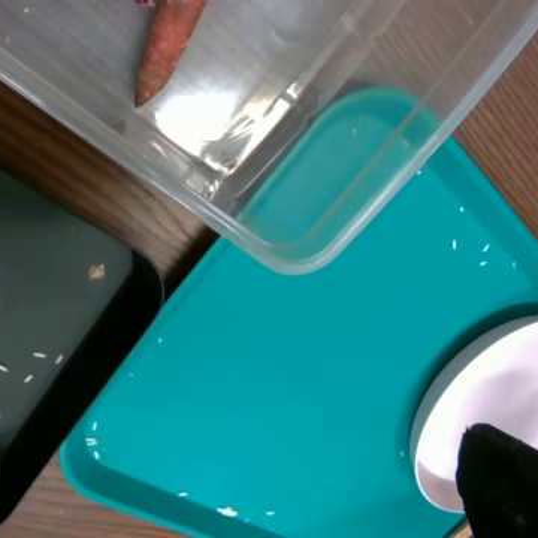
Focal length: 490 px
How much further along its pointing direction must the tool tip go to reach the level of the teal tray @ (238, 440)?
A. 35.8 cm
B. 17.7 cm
B. 17.7 cm
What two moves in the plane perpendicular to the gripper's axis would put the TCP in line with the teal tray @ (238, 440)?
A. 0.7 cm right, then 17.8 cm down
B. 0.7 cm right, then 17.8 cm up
A. 0.7 cm right, then 17.8 cm down
